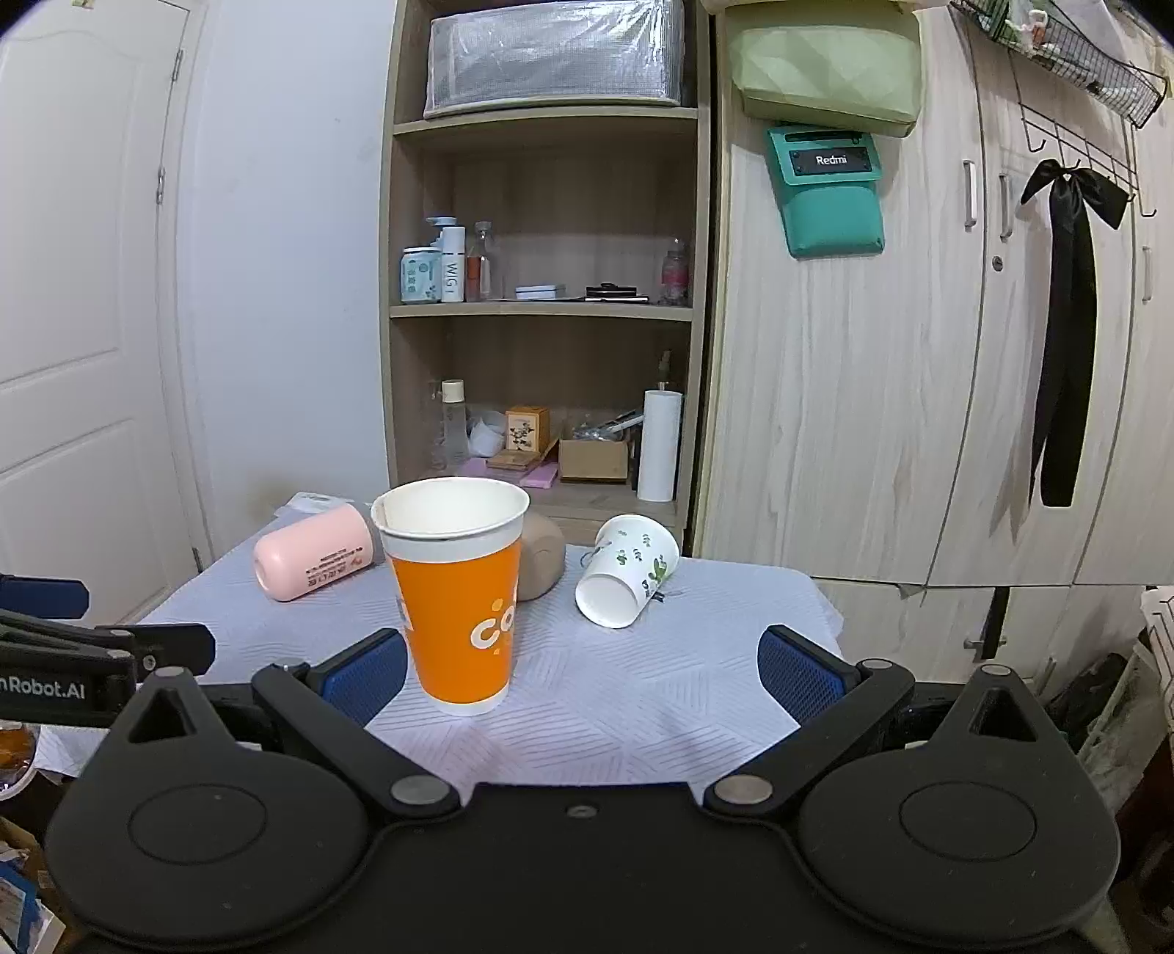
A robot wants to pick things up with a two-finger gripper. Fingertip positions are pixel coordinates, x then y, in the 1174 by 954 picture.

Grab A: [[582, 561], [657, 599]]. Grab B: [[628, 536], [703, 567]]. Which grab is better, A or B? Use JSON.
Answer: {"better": "A", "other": "slips"}

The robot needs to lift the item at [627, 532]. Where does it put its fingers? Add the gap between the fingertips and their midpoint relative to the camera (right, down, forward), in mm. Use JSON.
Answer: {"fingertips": [[582, 561], [674, 580]], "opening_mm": 78, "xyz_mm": [39, 51, 443]}

